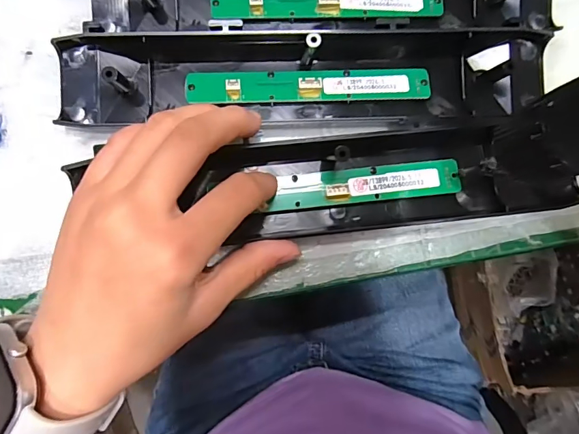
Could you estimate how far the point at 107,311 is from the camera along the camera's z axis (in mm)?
171

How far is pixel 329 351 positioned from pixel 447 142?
25.1 cm

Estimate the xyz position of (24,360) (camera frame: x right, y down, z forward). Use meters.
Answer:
(-0.109, 0.059, 0.180)

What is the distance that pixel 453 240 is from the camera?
0.251 metres

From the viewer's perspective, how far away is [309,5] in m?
0.245

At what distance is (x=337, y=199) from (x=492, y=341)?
741 mm

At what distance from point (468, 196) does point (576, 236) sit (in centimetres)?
7.4

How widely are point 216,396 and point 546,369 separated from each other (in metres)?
0.842

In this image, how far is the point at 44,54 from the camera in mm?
244

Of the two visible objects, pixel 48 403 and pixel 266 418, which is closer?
pixel 48 403

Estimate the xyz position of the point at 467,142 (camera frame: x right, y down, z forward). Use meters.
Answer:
(0.101, -0.043, 0.243)

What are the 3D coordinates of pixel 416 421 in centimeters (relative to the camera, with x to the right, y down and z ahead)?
(10.0, 16.0, 35.3)

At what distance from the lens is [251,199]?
18.5cm

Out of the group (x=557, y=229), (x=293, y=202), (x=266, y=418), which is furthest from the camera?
(x=266, y=418)

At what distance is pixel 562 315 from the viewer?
2.855 ft

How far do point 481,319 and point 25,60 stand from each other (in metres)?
0.874

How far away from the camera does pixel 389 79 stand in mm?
243

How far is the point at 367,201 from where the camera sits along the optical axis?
0.235m

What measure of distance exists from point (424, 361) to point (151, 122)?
13.22 inches

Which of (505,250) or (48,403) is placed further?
(505,250)

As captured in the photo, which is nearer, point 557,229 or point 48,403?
point 48,403

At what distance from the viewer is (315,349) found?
42.3 centimetres

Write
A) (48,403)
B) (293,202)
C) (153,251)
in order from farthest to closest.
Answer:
(293,202), (48,403), (153,251)
